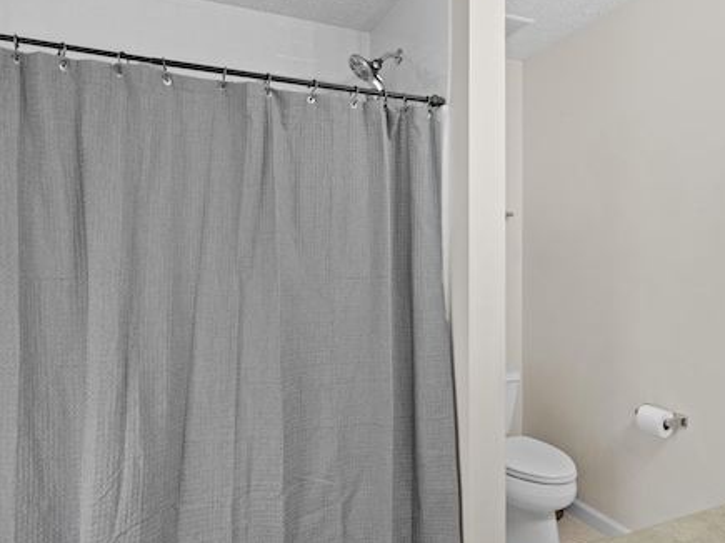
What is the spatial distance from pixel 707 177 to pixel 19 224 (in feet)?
7.48

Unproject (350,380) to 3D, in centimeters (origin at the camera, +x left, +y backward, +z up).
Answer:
(4, -180, -37)

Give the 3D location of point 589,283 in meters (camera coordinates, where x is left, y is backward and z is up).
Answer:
(-1.09, -2.51, -0.06)

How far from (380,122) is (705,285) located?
1379 millimetres

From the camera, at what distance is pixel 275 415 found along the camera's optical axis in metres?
1.67

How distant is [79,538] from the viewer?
1513 mm

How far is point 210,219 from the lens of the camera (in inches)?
65.2

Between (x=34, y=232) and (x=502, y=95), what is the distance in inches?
59.2

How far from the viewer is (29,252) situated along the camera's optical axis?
1513mm

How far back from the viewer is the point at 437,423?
1.84 metres

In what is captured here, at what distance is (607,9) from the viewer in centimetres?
234

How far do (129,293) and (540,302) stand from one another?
6.69 feet

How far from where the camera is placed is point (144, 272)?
5.22 ft

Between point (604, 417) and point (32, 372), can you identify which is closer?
point (32, 372)

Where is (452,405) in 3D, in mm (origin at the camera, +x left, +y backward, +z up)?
(-319, -1869, -473)

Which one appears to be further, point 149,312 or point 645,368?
point 645,368

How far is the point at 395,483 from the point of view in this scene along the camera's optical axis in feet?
6.14

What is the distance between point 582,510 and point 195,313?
2106mm

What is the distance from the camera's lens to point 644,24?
2208 millimetres

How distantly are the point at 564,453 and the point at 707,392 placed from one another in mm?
728

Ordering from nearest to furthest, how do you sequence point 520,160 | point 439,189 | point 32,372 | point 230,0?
point 32,372
point 439,189
point 230,0
point 520,160

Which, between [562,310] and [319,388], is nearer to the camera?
[319,388]

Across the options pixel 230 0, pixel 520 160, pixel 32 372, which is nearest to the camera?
pixel 32 372
